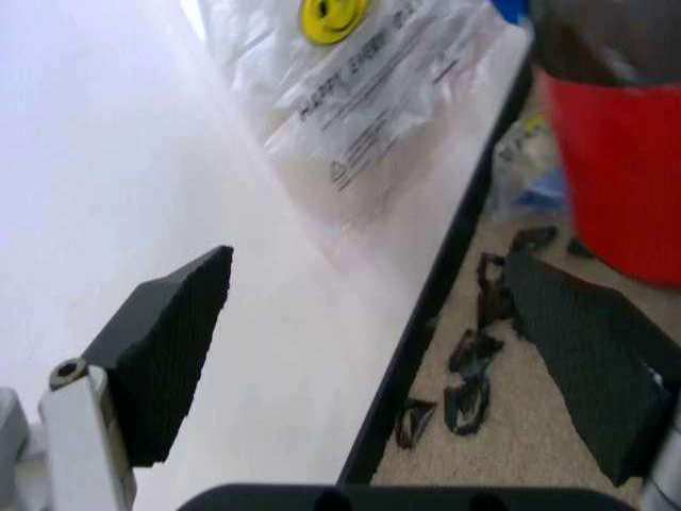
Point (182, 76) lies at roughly 35.2 centimeters from the camera.
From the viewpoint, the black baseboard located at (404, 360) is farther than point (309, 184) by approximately 12.2 centimeters.
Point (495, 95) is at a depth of 65.9 centimeters.
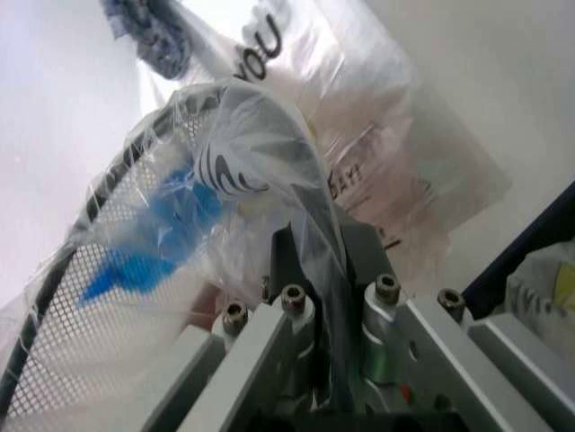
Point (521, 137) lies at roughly 36.3 centimeters from the camera.
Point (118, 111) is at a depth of 39.4 centimeters.
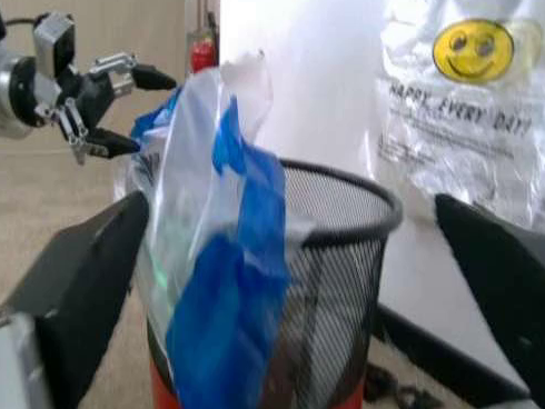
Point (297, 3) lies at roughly 77.2 centimeters from the camera.
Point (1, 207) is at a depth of 117.6 centimeters.
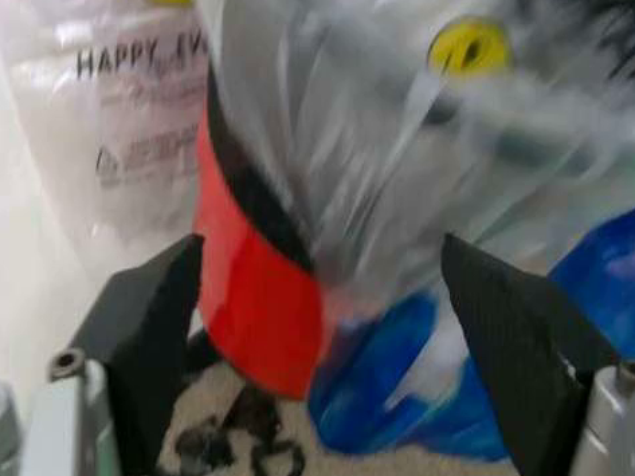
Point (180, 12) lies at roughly 38.4 centimeters from the camera.
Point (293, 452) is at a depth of 48.4 centimeters.
